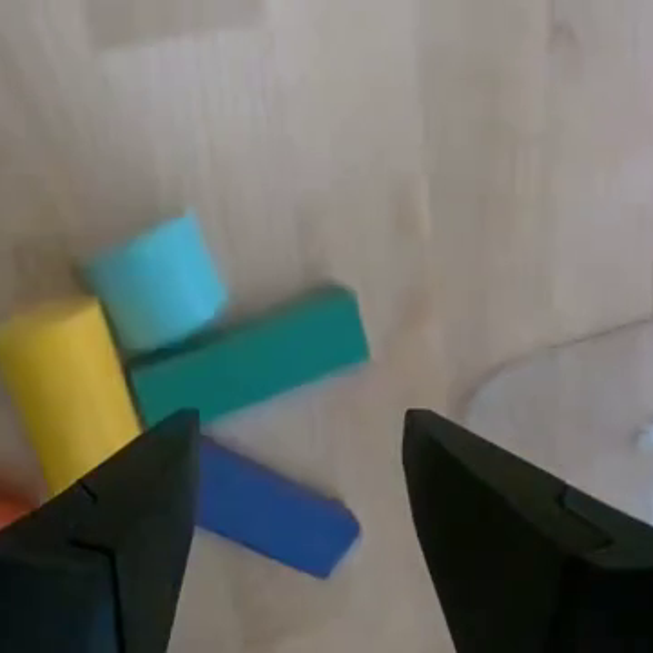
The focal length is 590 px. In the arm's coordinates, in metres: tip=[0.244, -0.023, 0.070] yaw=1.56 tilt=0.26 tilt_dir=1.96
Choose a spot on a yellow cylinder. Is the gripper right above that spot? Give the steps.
Yellow cylinder: pixel (66, 389)
Where the gripper would land: (226, 328)
Gap right in the picture ≈ -0.046 m
Gap up in the picture ≈ -0.007 m
Picture right, in the arm's axes = (cos(yaw), sin(yaw)) = (cos(1.56), sin(1.56)) = (0.011, 1.000)
Picture up, in the arm's axes = (-sin(yaw), cos(yaw)) = (-1.000, 0.011)
Move = gap right × picture right + gap up × picture up = -0.046 × (0.011, 1.000) + (-0.007) × (-1.000, 0.011) = (0.006, -0.046) m
Goal = tip + move = (0.244, -0.023) + (0.006, -0.046) = (0.250, -0.069) m
Distance to move = √(0.006² + (-0.046)²) = 0.046 m
Lined up (within 0.02 m)? 0.046 ≥ 0.02, so no
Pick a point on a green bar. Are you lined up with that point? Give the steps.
Green bar: pixel (253, 354)
Where the gripper would land: (226, 328)
Gap right in the picture ≈ 0.008 m
Gap up in the picture ≈ -0.008 m
Picture right, in the arm's axes = (cos(yaw), sin(yaw)) = (cos(1.56), sin(1.56)) = (0.011, 1.000)
Picture up, in the arm's axes = (-sin(yaw), cos(yaw)) = (-1.000, 0.011)
Move = gap right × picture right + gap up × picture up = 0.008 × (0.011, 1.000) + (-0.008) × (-1.000, 0.011) = (0.008, 0.008) m
Goal = tip + move = (0.244, -0.023) + (0.008, 0.008) = (0.252, -0.015) m
Distance to move = √(0.008² + 0.008²) = 0.011 m
Lined up (within 0.02 m)? 0.011 < 0.02, so yes
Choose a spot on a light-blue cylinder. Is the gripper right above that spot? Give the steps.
Light-blue cylinder: pixel (156, 278)
Where the gripper would land: (226, 328)
Gap right in the picture ≈ -0.021 m
Gap up in the picture ≈ 0.018 m
Picture right, in the arm's axes = (cos(yaw), sin(yaw)) = (cos(1.56), sin(1.56)) = (0.011, 1.000)
Picture up, in the arm's axes = (-sin(yaw), cos(yaw)) = (-1.000, 0.011)
Move = gap right × picture right + gap up × picture up = -0.021 × (0.011, 1.000) + 0.018 × (-1.000, 0.011) = (-0.018, -0.021) m
Goal = tip + move = (0.244, -0.023) + (-0.018, -0.021) = (0.226, -0.044) m
Distance to move = √((-0.018)² + (-0.021)²) = 0.028 m
Lined up (within 0.02 m)? 0.028 ≥ 0.02, so no
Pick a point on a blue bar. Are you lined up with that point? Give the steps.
Blue bar: pixel (271, 508)
Where the gripper would land: (226, 328)
Gap right in the picture ≈ 0.016 m
Gap up in the picture ≈ -0.064 m
Picture right, in the arm's axes = (cos(yaw), sin(yaw)) = (cos(1.56), sin(1.56)) = (0.011, 1.000)
Picture up, in the arm's axes = (-sin(yaw), cos(yaw)) = (-1.000, 0.011)
Move = gap right × picture right + gap up × picture up = 0.016 × (0.011, 1.000) + (-0.064) × (-1.000, 0.011) = (0.064, 0.015) m
Goal = tip + move = (0.244, -0.023) + (0.064, 0.015) = (0.308, -0.008) m
Distance to move = √(0.064² + 0.015²) = 0.066 m
Lined up (within 0.02 m)? 0.066 ≥ 0.02, so no
